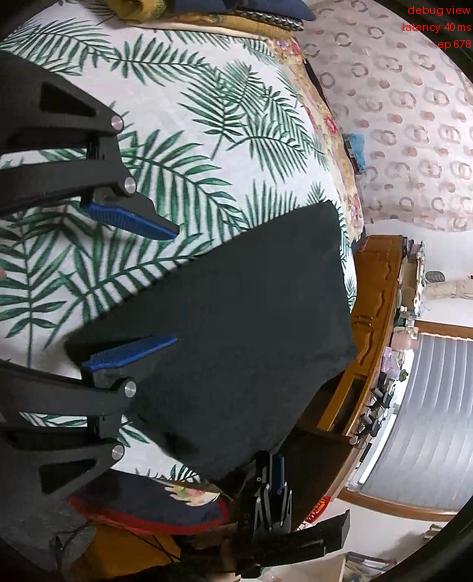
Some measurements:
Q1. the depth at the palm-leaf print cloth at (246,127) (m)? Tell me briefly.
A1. It's roughly 0.188 m from the lens.

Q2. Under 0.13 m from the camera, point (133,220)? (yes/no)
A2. Yes.

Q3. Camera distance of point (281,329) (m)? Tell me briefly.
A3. Its depth is about 0.234 m.

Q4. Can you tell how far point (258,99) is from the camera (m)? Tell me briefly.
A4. The camera is 0.195 m from point (258,99).

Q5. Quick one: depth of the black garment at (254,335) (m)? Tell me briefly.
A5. Roughly 0.207 m from the viewpoint.

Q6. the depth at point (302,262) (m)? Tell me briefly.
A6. Estimated at 0.255 m.

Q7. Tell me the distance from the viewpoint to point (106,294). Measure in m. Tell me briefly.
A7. Around 0.125 m.

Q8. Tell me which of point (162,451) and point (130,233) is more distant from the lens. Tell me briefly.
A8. The more distant is point (162,451).

